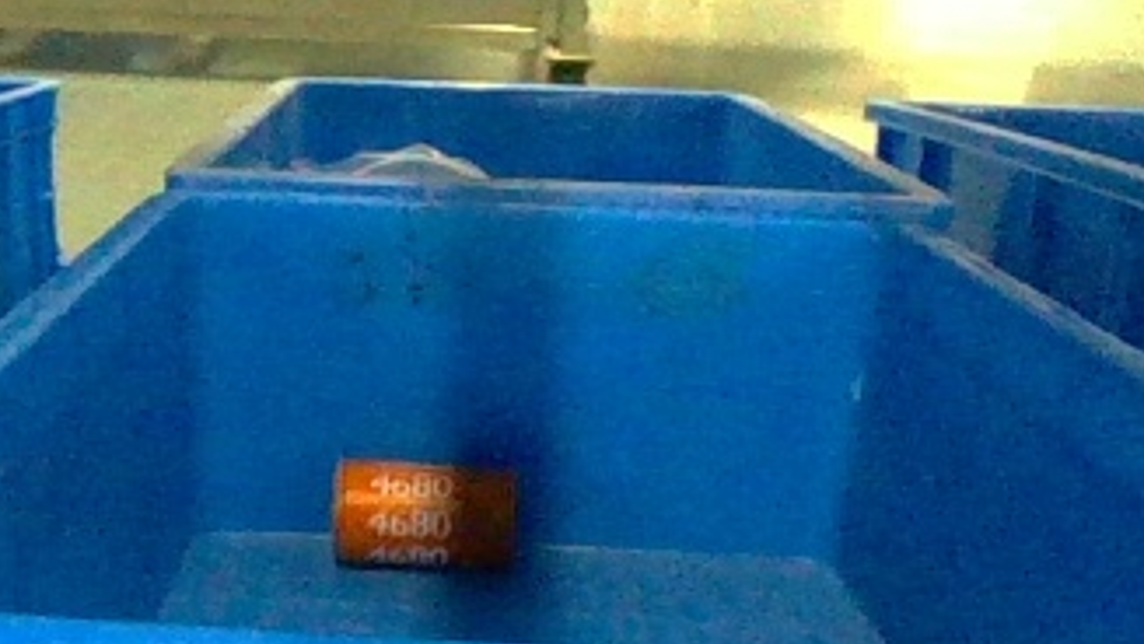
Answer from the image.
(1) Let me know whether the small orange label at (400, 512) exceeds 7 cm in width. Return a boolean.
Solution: False
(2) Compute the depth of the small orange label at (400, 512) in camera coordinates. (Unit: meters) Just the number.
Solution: 0.603
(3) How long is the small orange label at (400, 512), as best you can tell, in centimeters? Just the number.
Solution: 7.8
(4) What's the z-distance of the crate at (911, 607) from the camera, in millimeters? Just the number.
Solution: 535
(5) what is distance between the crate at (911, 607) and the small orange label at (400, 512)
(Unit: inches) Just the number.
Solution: 8.2
